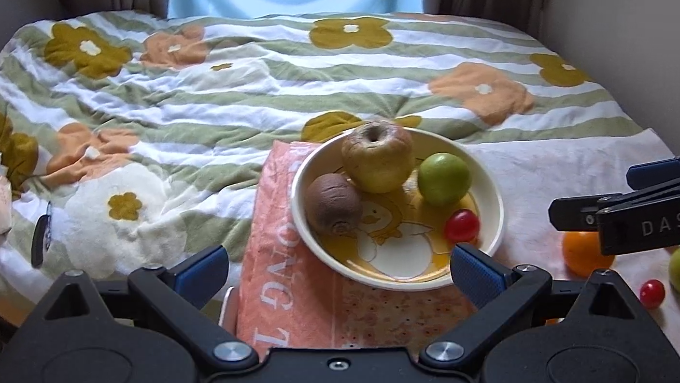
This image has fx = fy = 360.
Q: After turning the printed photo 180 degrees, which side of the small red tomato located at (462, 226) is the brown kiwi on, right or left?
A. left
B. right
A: B.
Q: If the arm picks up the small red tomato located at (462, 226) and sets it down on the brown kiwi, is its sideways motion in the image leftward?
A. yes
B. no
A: A.
